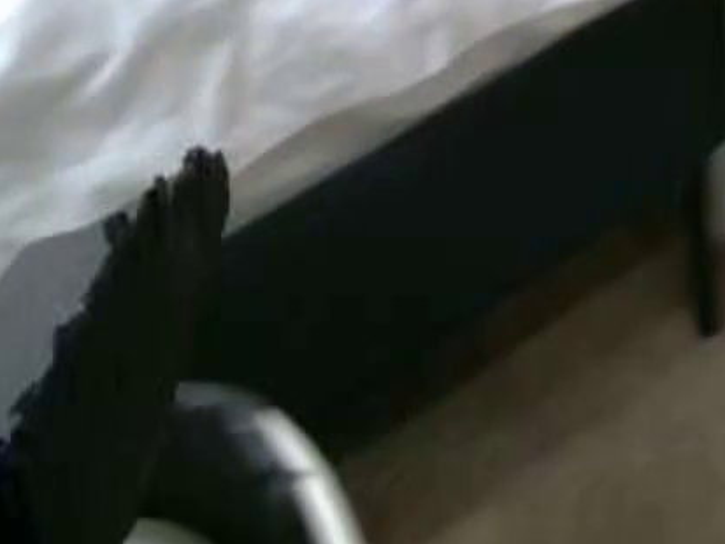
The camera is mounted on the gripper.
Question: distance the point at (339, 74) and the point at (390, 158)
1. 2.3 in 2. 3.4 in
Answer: 2. 3.4 in

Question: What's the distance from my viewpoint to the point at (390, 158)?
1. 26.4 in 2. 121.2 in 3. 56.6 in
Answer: 1. 26.4 in

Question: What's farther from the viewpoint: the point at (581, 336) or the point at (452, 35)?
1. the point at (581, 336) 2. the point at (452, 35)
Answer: 1. the point at (581, 336)

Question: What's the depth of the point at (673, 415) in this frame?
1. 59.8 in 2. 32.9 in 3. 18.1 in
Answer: 2. 32.9 in

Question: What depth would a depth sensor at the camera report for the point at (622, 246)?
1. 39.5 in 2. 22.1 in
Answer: 1. 39.5 in

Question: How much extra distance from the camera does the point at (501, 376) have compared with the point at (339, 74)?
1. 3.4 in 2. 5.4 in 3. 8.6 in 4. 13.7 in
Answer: 4. 13.7 in

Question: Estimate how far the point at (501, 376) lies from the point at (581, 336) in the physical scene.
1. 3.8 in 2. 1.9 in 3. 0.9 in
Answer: 1. 3.8 in

